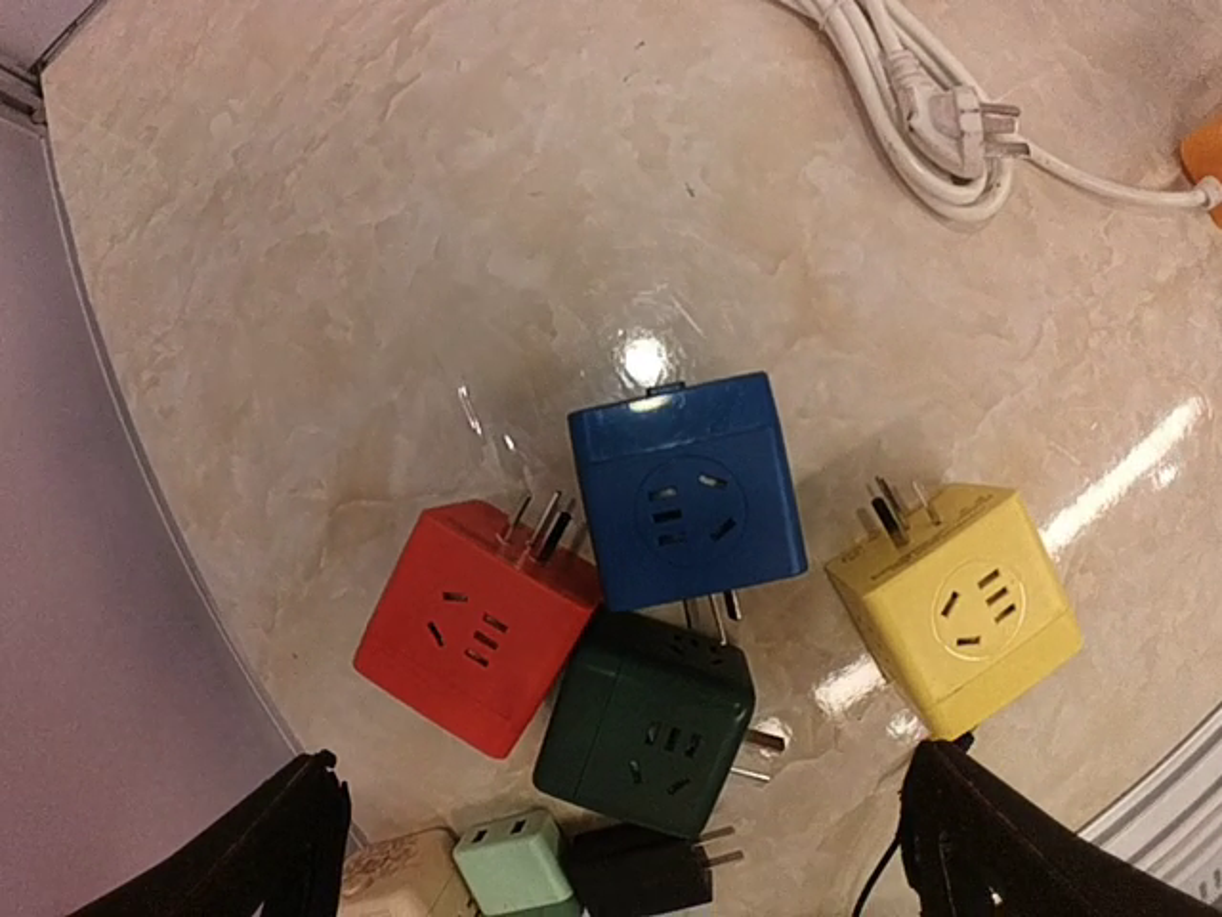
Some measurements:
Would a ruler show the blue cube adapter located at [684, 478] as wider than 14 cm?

No.

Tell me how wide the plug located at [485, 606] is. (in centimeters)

5.8 cm.

